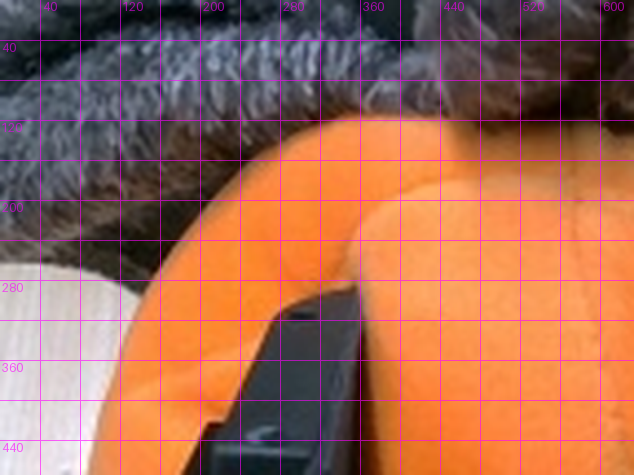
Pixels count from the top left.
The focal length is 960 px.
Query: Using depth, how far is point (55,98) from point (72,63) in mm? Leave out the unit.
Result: 5
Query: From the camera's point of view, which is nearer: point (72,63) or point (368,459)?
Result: point (368,459)
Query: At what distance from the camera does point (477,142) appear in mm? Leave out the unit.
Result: 110
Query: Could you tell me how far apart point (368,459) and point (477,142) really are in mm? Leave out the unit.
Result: 42
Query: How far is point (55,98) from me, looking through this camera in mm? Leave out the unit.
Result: 132
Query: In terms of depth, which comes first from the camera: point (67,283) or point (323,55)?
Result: point (323,55)
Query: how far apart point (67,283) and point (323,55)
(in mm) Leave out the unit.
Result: 165
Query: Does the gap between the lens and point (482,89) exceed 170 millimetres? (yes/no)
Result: no
